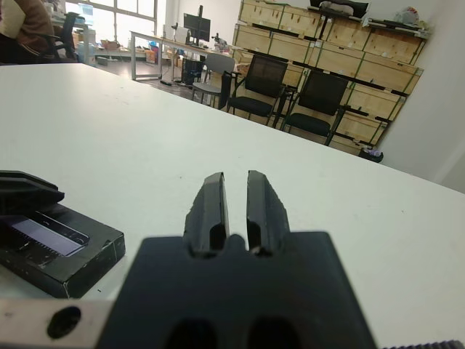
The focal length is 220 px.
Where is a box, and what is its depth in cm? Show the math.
Pixel: (84, 249)
Edge pixels: (39, 288), (74, 211)
Apparent size = √((74 - 39)² + (288 - 211)²) = 85 px
Actual size ≈ 6.4 cm
Distance = focal length × actual size / apparent size = 220 × 6.4 / 85 = 16.6 cm
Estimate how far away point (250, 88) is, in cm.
264.3
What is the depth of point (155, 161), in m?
0.34
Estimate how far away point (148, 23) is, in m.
4.07
